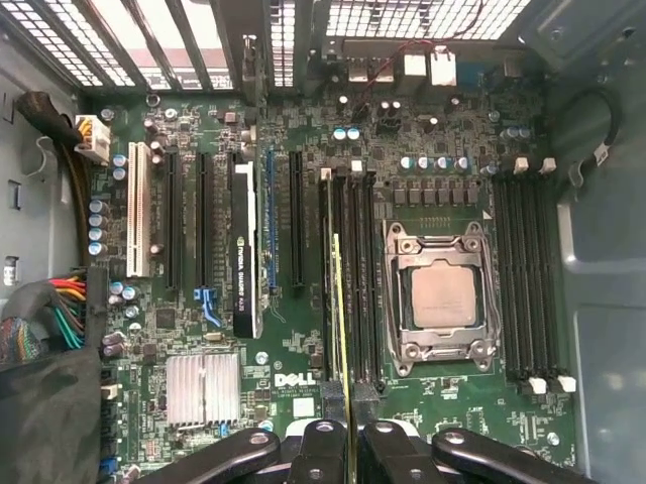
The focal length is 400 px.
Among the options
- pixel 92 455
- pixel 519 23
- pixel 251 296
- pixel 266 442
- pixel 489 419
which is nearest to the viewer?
pixel 266 442

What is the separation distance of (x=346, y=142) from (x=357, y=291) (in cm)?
10.4

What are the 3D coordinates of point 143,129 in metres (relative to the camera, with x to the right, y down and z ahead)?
(-0.120, -0.080, 0.268)

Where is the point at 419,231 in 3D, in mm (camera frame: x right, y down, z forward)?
(68, -11, 277)

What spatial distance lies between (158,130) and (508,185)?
0.246m

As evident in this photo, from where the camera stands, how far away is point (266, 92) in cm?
26.1

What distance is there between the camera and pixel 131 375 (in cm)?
25.3

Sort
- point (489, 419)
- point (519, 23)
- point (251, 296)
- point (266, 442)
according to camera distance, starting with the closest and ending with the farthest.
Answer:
1. point (266, 442)
2. point (251, 296)
3. point (519, 23)
4. point (489, 419)

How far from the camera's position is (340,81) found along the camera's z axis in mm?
276

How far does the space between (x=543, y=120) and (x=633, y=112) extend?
66 millimetres

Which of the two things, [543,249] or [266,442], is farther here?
[543,249]

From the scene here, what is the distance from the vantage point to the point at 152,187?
264 mm

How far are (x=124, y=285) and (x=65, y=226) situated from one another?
50 mm

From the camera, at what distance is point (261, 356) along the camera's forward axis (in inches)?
10.23

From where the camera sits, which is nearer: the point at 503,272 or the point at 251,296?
the point at 251,296

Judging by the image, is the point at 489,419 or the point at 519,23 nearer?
the point at 519,23

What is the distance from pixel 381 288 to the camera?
0.893 feet

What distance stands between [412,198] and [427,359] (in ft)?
0.356

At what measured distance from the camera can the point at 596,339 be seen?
0.255m

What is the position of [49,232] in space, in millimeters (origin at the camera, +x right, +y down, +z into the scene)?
(-156, -9, 228)

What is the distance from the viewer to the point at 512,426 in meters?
0.269

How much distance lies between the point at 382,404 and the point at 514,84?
24.5 centimetres

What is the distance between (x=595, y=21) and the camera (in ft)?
0.680
